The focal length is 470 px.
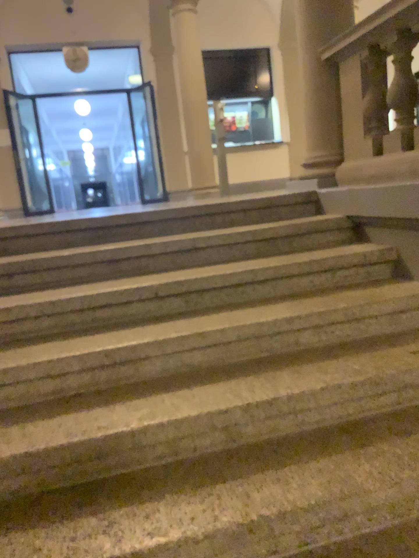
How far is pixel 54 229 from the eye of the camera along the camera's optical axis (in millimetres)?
2578

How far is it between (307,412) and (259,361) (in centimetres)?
30

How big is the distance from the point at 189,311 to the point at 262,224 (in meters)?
0.81

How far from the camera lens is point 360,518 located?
131cm

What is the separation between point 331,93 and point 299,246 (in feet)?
4.30

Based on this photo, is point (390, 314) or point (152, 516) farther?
point (390, 314)

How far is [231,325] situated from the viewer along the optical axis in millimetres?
1831

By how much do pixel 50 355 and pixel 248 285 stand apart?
0.93 m

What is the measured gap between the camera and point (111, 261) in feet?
7.77

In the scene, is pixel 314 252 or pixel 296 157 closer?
pixel 314 252

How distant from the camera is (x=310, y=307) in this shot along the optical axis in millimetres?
1934

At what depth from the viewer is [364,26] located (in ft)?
8.25

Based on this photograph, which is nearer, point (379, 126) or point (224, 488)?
point (224, 488)

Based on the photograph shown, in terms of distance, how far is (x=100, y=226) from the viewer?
2.62 metres

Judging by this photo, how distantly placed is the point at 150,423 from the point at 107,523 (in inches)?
12.1

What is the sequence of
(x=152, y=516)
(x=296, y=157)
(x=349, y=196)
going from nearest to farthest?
(x=152, y=516) → (x=349, y=196) → (x=296, y=157)

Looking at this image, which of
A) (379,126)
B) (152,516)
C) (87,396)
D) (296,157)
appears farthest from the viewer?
(296,157)

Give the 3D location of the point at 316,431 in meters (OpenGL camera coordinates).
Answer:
(0.36, -0.53, -1.55)

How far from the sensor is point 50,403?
5.43 feet

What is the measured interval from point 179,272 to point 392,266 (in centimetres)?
105

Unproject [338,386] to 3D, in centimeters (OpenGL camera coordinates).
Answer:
(44, -39, -160)

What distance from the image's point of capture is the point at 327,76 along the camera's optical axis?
3.15 metres

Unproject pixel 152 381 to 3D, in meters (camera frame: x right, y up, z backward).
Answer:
(-0.21, -0.40, -1.74)
